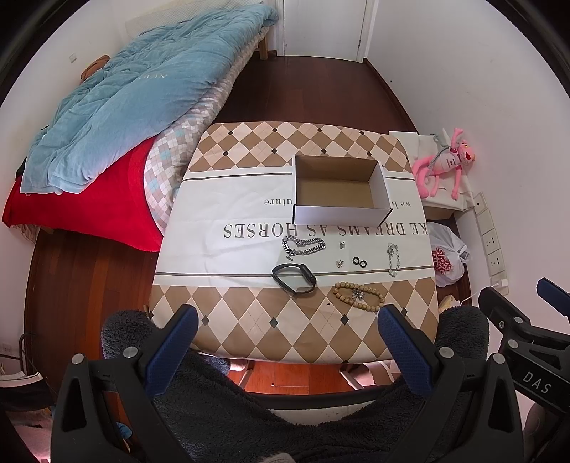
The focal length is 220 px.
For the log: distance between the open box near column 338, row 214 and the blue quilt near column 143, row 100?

approximately 0.579 meters

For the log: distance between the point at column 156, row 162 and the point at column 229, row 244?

approximately 0.307 meters

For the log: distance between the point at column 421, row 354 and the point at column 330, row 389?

approximately 0.775 meters

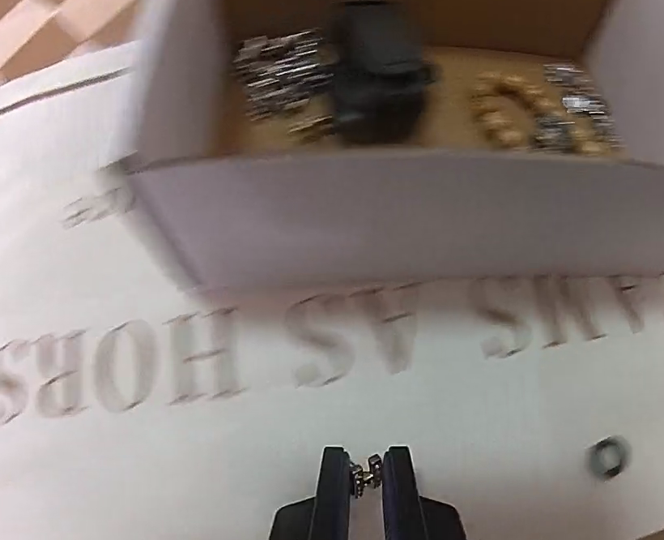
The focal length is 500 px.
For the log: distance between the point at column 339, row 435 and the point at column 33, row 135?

approximately 0.187 meters

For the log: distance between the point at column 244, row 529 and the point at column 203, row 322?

approximately 0.066 meters

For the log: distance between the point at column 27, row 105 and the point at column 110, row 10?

approximately 0.073 meters

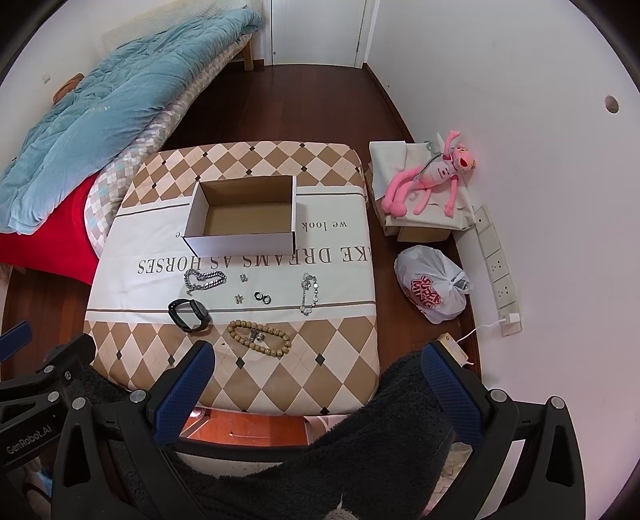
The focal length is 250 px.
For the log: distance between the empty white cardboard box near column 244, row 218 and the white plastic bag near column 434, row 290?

approximately 0.579 meters

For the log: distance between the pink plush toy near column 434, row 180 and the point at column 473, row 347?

approximately 0.635 meters

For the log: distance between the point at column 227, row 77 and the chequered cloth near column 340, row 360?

approximately 2.378 meters

